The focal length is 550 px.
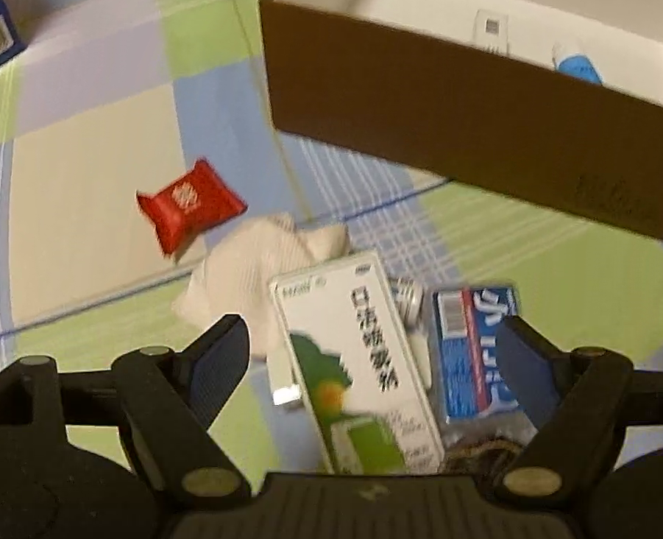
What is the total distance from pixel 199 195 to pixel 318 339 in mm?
142

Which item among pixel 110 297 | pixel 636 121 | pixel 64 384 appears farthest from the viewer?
pixel 110 297

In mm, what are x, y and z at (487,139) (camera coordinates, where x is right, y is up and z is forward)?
(96, 79, 322)

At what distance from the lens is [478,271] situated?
34.0cm

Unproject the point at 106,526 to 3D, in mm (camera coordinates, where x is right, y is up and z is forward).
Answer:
(-26, -30, 55)

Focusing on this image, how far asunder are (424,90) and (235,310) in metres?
0.167

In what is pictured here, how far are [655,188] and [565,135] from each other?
0.243 feet

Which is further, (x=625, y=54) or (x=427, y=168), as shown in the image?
(x=625, y=54)

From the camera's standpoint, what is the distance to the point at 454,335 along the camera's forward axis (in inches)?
11.34

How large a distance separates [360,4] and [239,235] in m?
0.284

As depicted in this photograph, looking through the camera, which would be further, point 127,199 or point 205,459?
point 127,199

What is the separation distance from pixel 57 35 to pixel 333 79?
1.029ft

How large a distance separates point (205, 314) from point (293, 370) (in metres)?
0.073

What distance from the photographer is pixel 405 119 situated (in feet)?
1.091

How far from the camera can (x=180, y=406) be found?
0.085 meters

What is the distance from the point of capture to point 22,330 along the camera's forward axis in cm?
32.0

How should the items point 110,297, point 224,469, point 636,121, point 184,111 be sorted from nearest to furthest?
point 224,469 → point 636,121 → point 110,297 → point 184,111

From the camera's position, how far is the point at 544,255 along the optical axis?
0.343m

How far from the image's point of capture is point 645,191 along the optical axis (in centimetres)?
30.6

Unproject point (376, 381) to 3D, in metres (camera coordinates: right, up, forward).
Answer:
(0.020, -0.052, 0.251)

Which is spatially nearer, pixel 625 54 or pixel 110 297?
pixel 110 297

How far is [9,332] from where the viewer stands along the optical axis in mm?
319

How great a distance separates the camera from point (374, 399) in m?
0.249
